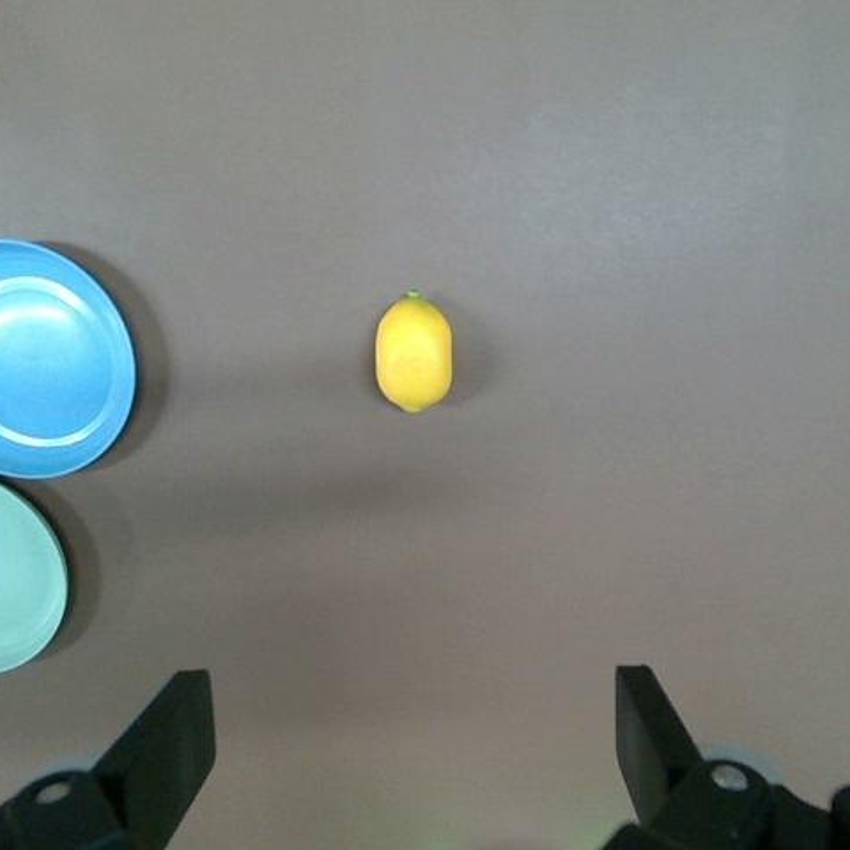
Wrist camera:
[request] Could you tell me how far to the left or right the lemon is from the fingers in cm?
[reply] left 2.0cm
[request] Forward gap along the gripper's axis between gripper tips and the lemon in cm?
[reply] 35.9cm
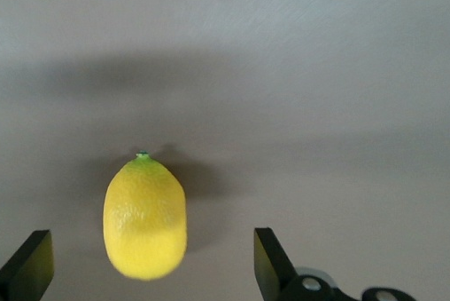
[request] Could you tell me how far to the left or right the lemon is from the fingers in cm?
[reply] left 0.9cm
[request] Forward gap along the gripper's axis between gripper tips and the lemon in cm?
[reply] 6.3cm
